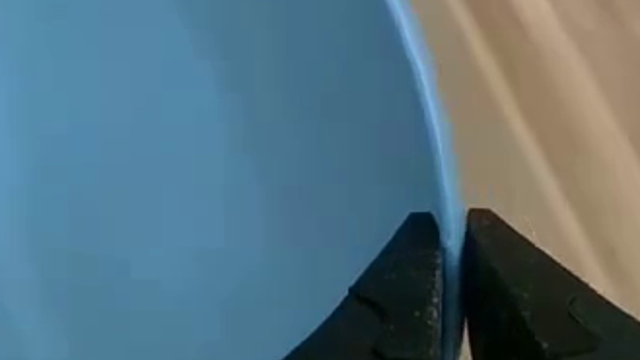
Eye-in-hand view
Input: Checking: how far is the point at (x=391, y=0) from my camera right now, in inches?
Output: approx. 3.7in
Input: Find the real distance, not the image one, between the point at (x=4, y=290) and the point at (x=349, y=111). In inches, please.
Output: approx. 5.0in
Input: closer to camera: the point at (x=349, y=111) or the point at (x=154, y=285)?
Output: the point at (x=349, y=111)
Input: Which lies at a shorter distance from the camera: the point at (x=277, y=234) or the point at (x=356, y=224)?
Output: the point at (x=356, y=224)
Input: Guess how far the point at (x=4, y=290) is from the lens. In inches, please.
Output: approx. 7.5in
